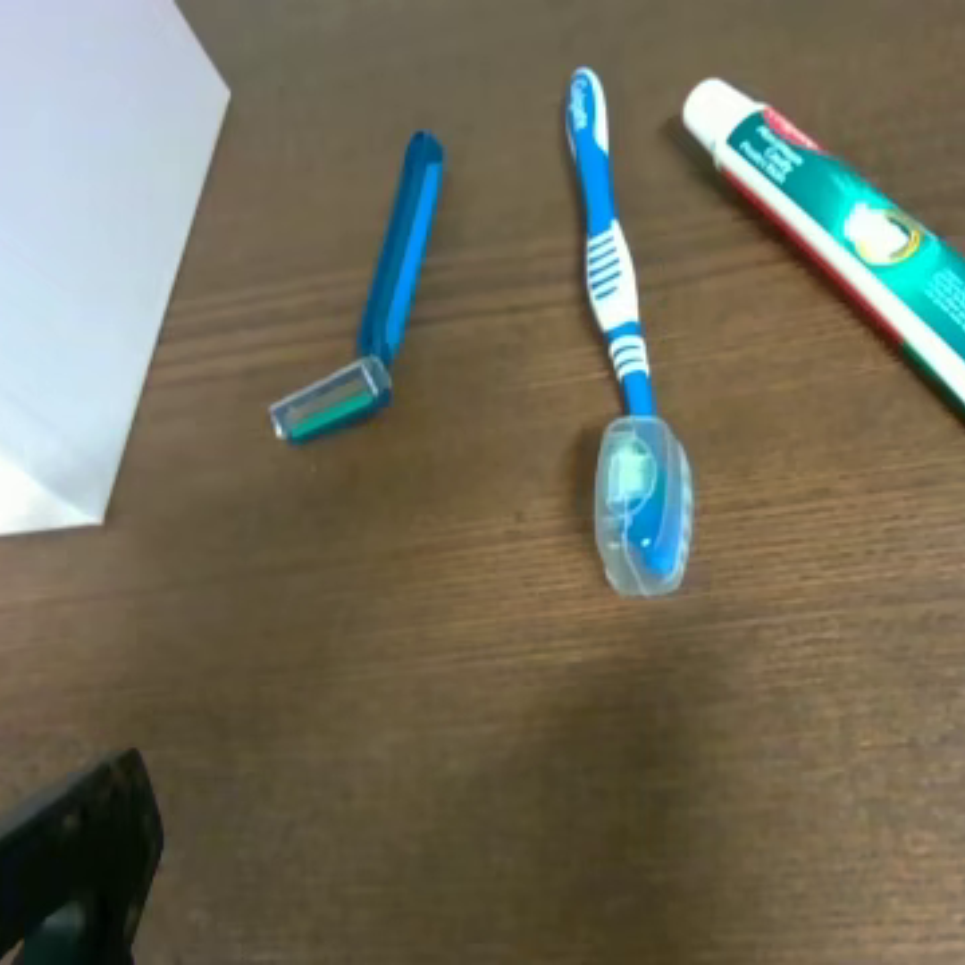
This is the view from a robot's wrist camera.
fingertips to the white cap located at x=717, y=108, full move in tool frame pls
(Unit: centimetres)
Move 4 centimetres to the right, 6 centimetres up and 19 centimetres forward.
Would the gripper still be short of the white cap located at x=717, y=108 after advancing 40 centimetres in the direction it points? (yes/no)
No.
